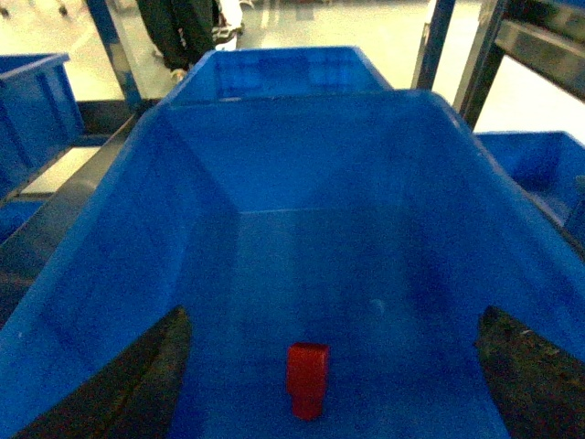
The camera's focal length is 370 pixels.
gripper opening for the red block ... 31 mm
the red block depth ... 280 mm
